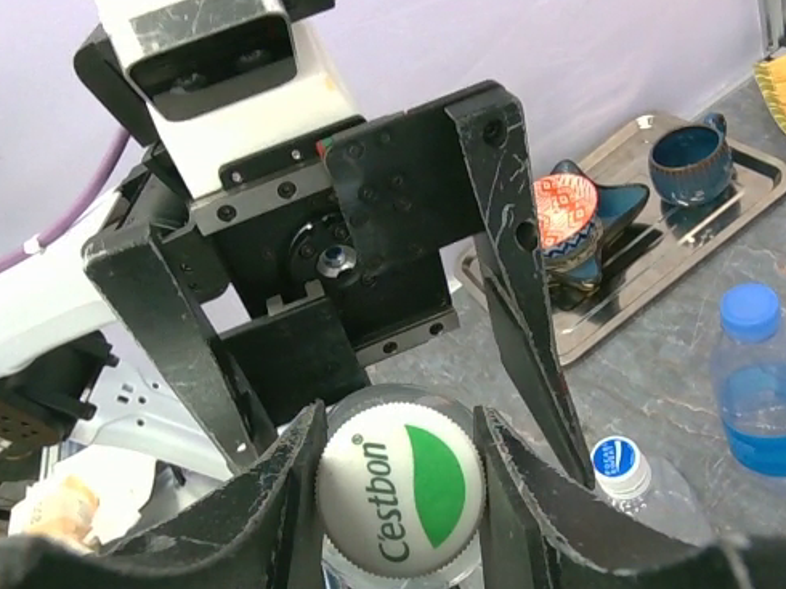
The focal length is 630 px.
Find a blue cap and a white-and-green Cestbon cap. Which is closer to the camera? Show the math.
Blue cap: at (753, 315), depth ≈ 36.4 cm
White-and-green Cestbon cap: at (400, 483), depth ≈ 11.4 cm
Comparison: 11.4 < 36.4
Closer: white-and-green Cestbon cap
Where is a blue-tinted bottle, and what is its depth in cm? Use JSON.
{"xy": [762, 376], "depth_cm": 39.4}
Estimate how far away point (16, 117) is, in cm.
60.1
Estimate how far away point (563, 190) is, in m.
0.754
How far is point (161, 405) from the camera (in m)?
0.503
